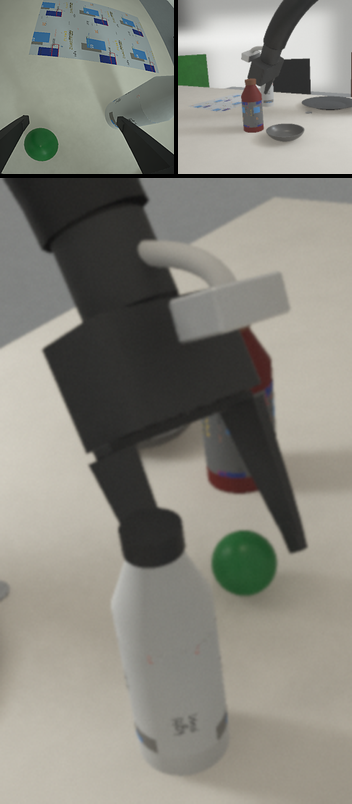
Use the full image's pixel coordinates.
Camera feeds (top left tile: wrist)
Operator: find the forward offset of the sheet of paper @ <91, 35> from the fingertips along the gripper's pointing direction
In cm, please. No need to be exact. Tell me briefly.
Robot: Roughly 14 centimetres ahead of the tips.
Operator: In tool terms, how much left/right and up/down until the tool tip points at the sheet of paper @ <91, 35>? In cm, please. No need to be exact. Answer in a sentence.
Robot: Move the gripper 4 centimetres right and 13 centimetres up.
